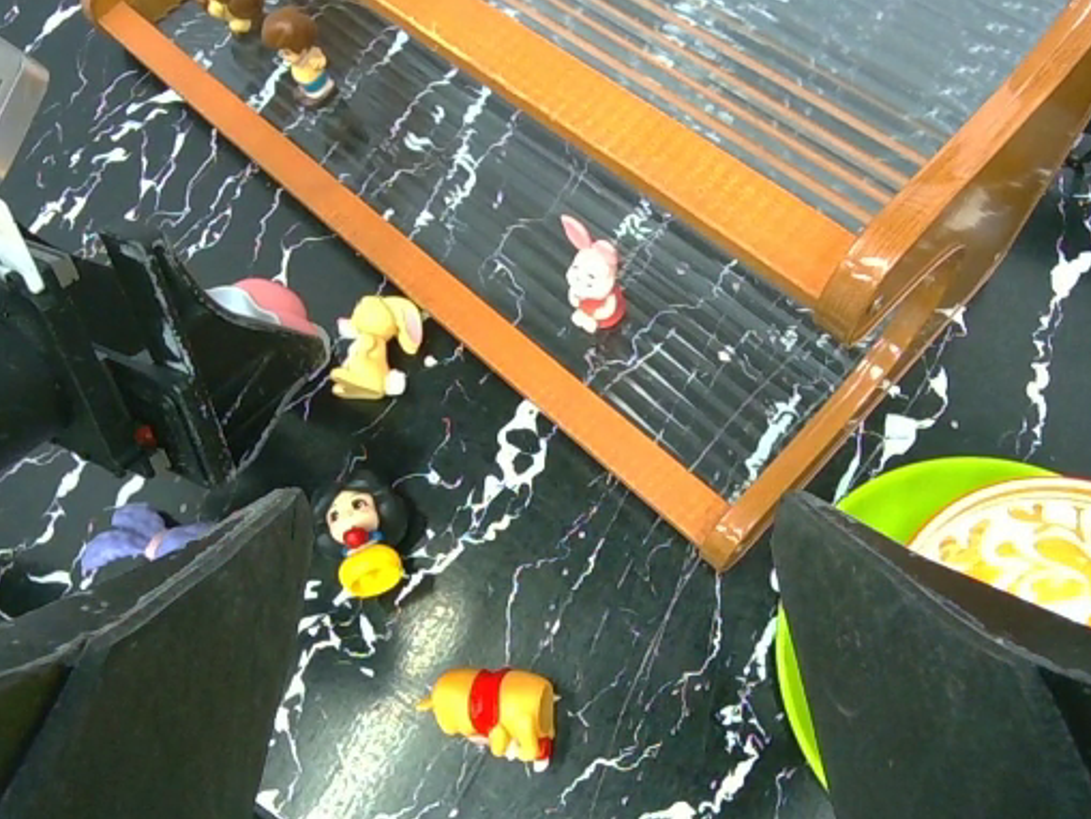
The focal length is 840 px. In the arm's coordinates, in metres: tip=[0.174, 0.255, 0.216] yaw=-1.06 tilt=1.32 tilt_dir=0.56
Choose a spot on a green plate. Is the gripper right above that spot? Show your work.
Green plate: at (905, 496)
Spot straight below the gripper: (644, 669)
Offset right in the image ≈ 0.105 m
Offset up in the image ≈ 0.059 m
Image right, in the arm's axes = (cos(yaw), sin(yaw)) = (cos(-1.06), sin(-1.06)) = (0.489, -0.872)
Image up, in the arm's axes = (-sin(yaw), cos(yaw)) = (0.872, 0.489)
Move = offset right × image right + offset up × image up = 0.105 × (0.489, -0.872) + 0.059 × (0.872, 0.489) = (0.103, -0.063) m
Target = tip + move = (0.174, 0.255) + (0.103, -0.063) = (0.277, 0.192) m
Length of the move = √(0.103² + (-0.063)²) = 0.121 m
Lined up (within 0.02 m)? 0.121 ≥ 0.02, so no
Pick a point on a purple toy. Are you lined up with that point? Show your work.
Purple toy: at (138, 534)
Spot straight below the gripper: (644, 669)
Offset right in the image ≈ -0.213 m
Offset up in the image ≈ 0.058 m
Image right, in the arm's axes = (cos(yaw), sin(yaw)) = (cos(-1.06), sin(-1.06)) = (0.489, -0.872)
Image up, in the arm's axes = (-sin(yaw), cos(yaw)) = (0.872, 0.489)
Move = offset right × image right + offset up × image up = -0.213 × (0.489, -0.872) + 0.058 × (0.872, 0.489) = (-0.054, 0.214) m
Target = tip + move = (0.174, 0.255) + (-0.054, 0.214) = (0.120, 0.469) m
Length of the move = √((-0.054)² + 0.214²) = 0.221 m
Lined up (within 0.02 m)? 0.221 ≥ 0.02, so no
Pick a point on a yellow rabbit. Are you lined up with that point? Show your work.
Yellow rabbit: at (365, 378)
Spot straight below the gripper: (644, 669)
Offset right in the image ≈ -0.115 m
Offset up in the image ≈ 0.125 m
Image right, in the arm's axes = (cos(yaw), sin(yaw)) = (cos(-1.06), sin(-1.06)) = (0.489, -0.872)
Image up, in the arm's axes = (-sin(yaw), cos(yaw)) = (0.872, 0.489)
Move = offset right × image right + offset up × image up = -0.115 × (0.489, -0.872) + 0.125 × (0.872, 0.489) = (0.053, 0.161) m
Target = tip + move = (0.174, 0.255) + (0.053, 0.161) = (0.227, 0.416) m
Length of the move = √(0.053² + 0.161²) = 0.169 m
Lined up (within 0.02 m)? 0.169 ≥ 0.02, so no
